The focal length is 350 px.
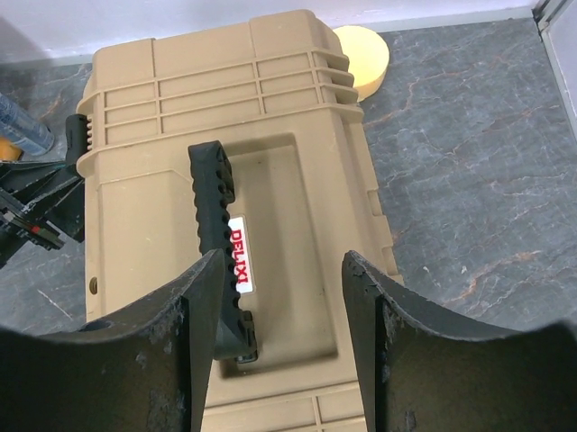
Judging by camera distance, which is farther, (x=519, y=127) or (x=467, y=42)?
(x=467, y=42)

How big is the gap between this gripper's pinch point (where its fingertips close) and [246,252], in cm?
11.5

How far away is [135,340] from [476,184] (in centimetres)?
51.0

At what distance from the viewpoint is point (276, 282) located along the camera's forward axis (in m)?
0.254

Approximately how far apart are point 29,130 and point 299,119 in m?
0.436

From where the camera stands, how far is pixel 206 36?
12.18 inches

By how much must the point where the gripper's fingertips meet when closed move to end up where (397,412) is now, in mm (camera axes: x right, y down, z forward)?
(28, 28, -68)

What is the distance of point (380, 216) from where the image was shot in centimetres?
28.5

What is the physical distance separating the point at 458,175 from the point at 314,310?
0.345 meters

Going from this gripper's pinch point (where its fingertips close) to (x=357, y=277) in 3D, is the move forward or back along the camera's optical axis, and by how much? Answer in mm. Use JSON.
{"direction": "back", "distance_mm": 28}

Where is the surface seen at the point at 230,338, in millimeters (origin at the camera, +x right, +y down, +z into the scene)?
(-32, 69, 200)

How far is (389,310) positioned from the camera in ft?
0.283

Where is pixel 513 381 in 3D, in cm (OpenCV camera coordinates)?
(2.9, 2.1, 4.5)

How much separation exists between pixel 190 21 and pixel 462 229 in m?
0.517

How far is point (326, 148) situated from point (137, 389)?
0.759 ft

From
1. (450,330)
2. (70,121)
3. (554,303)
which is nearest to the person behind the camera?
(450,330)

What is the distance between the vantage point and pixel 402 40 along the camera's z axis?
0.553 m

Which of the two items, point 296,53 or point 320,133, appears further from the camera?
point 296,53

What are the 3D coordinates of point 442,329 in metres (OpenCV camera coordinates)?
(0.031, 0.023, 0.071)

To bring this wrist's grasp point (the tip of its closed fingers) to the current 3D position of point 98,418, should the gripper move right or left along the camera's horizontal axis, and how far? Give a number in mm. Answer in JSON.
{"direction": "left", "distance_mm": 28}

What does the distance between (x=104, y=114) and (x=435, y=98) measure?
446 mm

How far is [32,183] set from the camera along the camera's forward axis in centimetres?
32.9

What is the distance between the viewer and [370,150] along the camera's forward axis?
504 millimetres

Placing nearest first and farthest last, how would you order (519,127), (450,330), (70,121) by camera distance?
(450,330), (70,121), (519,127)

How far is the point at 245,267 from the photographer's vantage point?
0.843ft

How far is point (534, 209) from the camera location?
0.465m
